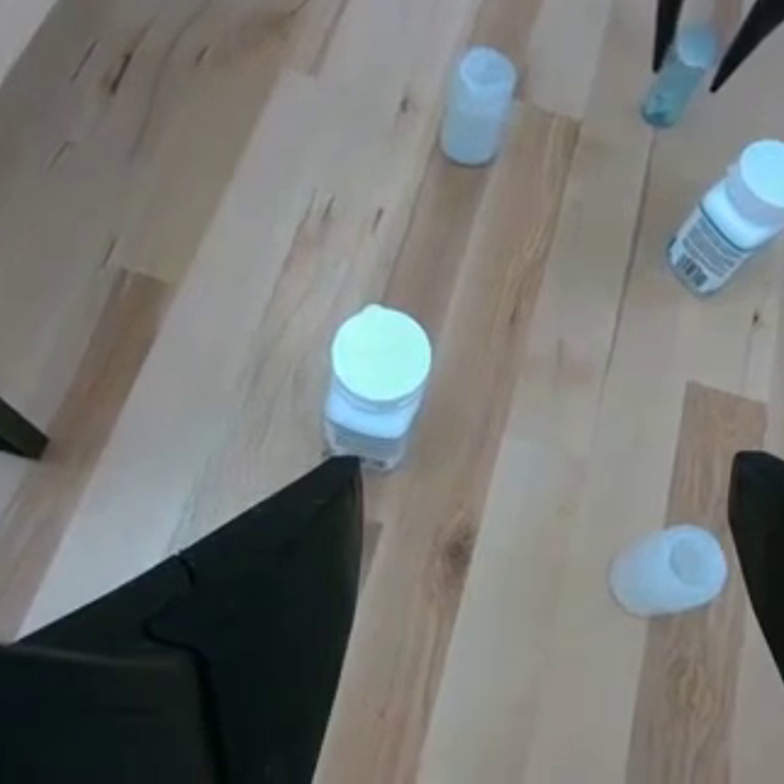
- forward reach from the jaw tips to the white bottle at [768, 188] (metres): 0.28
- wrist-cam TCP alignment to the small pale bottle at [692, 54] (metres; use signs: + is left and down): (-0.11, -0.06)
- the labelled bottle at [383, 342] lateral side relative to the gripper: left
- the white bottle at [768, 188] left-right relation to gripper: right
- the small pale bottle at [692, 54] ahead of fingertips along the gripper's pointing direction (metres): 0.37
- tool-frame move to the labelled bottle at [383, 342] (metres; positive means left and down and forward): (0.05, 0.04, 0.19)
